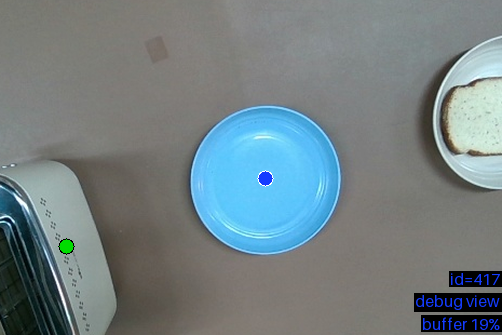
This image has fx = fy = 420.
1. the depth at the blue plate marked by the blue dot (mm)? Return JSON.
{"value_mm": 567}
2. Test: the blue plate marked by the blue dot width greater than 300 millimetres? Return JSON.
{"value": false}
